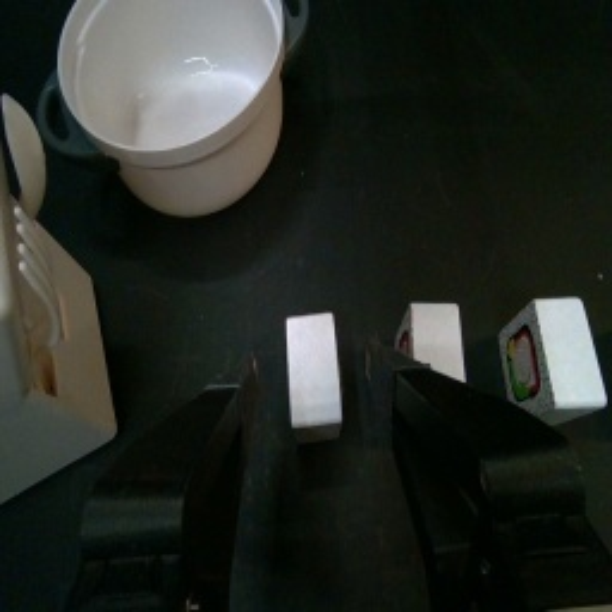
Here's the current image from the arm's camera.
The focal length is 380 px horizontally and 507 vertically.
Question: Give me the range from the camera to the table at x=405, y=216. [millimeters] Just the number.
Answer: 205

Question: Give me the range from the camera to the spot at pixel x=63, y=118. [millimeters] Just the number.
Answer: 182

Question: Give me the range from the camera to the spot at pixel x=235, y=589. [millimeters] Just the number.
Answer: 158

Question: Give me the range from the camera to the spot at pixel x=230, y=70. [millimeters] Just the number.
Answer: 231

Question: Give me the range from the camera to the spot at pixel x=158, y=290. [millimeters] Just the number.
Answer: 197

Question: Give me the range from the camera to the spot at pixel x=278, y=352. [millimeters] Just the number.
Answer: 186

